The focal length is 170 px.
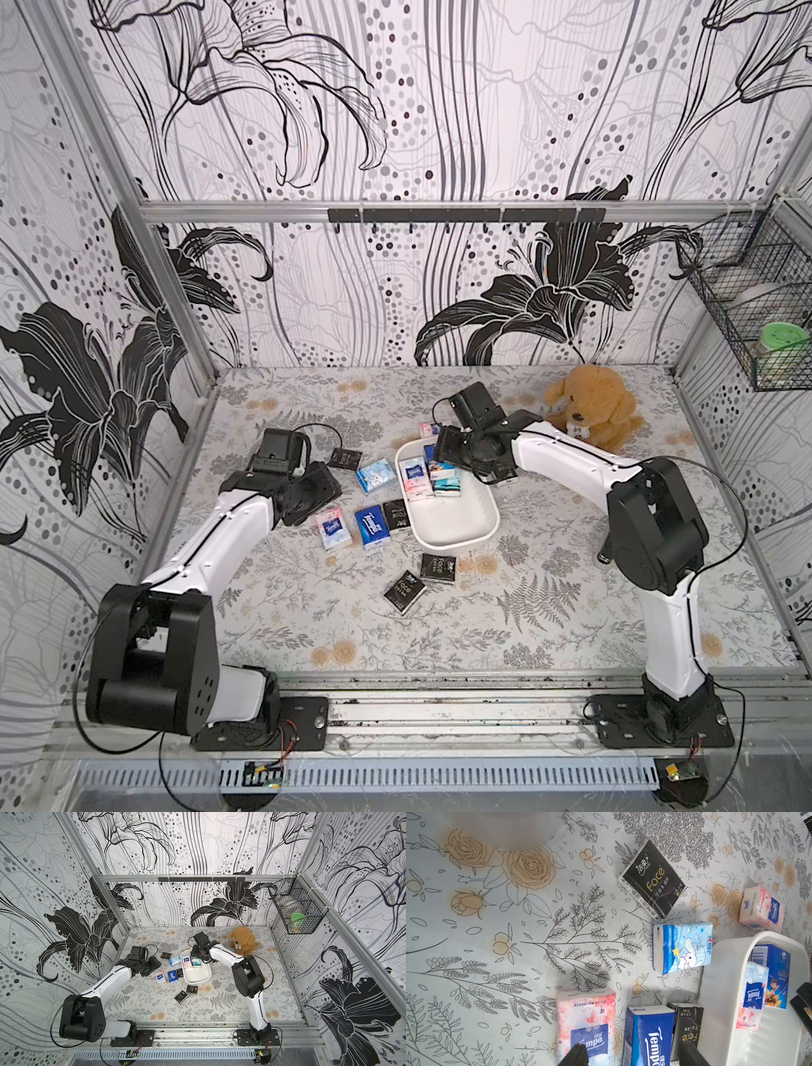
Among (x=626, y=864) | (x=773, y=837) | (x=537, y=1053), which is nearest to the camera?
(x=537, y=1053)

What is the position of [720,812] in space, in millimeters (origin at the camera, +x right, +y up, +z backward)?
(159, 166, -241)

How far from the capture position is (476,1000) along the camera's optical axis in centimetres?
15.4

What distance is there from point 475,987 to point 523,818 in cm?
12.5

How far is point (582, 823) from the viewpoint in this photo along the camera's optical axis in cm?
18.0

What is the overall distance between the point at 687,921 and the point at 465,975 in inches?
9.23

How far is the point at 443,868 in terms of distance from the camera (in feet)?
0.49

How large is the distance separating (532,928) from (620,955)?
0.09 meters

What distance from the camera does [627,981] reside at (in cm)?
19.8

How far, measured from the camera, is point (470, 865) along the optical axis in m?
0.15

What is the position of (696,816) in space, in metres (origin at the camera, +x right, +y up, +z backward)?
(0.116, 0.150, -0.227)

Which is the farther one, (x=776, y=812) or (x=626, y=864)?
(x=776, y=812)

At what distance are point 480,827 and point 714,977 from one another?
25.8 cm

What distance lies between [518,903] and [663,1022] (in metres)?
0.18

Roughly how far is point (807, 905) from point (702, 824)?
1.072ft

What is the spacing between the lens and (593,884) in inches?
7.23

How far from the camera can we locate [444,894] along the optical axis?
0.15 metres

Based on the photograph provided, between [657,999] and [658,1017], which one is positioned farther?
[657,999]

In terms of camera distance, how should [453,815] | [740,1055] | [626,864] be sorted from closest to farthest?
1. [453,815]
2. [626,864]
3. [740,1055]

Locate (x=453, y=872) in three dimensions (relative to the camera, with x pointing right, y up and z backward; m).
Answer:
(-0.115, 0.046, -0.150)

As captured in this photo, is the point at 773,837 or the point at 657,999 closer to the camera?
the point at 657,999

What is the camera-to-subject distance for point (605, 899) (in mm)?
188

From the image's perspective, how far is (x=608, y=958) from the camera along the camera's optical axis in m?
0.19
